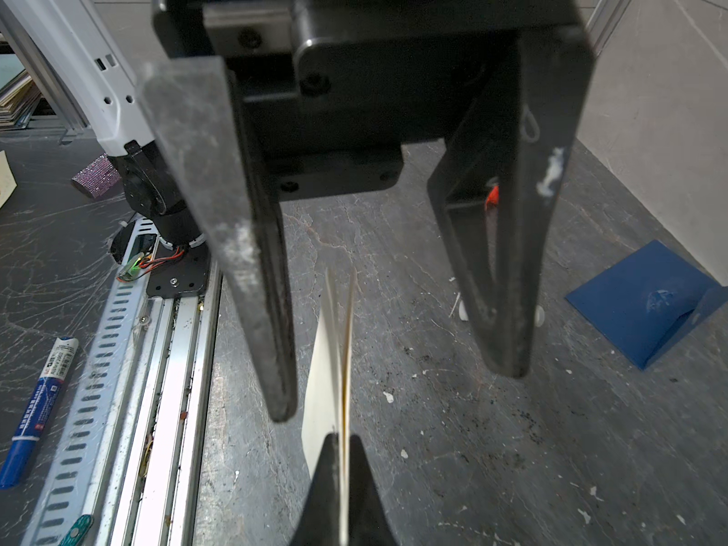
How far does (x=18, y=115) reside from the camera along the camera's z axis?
54.3 cm

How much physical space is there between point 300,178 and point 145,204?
1.102 feet

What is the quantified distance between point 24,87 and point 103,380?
645 mm

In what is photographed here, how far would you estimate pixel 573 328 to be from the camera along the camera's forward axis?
0.410 m

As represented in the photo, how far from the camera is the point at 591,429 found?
0.340 metres

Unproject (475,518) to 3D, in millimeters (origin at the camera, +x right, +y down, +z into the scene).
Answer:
(100, 209, 284)

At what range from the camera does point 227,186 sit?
0.069 metres

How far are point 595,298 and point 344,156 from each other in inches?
18.25

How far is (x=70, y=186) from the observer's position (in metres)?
0.466

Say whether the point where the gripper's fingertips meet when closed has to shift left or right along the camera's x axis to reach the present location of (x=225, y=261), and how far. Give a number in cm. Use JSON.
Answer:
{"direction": "left", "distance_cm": 2.5}

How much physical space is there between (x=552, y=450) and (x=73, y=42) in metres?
0.563

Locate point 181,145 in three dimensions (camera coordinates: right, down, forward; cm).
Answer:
(-4.2, -2.7, 6.7)

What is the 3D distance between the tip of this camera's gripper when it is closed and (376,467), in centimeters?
23.9

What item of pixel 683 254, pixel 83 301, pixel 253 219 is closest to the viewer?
pixel 253 219

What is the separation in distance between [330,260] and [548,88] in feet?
1.219

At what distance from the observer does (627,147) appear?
2.009 ft

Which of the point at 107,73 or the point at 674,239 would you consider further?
the point at 674,239

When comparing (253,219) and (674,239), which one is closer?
(253,219)

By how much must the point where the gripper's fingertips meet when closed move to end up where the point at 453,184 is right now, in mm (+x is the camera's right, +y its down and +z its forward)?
(38, -80, 17)

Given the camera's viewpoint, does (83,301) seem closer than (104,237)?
Yes

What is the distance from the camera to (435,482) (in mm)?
296

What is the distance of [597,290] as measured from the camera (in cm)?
44.8

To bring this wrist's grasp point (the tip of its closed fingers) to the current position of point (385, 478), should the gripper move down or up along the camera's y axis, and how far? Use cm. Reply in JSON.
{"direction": "down", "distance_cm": 13.3}

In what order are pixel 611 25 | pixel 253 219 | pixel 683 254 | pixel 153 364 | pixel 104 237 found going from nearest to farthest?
pixel 253 219, pixel 153 364, pixel 104 237, pixel 683 254, pixel 611 25

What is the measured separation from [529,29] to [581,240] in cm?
52.4

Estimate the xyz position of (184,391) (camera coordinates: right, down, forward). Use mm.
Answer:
(-195, 120, 320)

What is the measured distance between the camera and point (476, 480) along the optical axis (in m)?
0.301
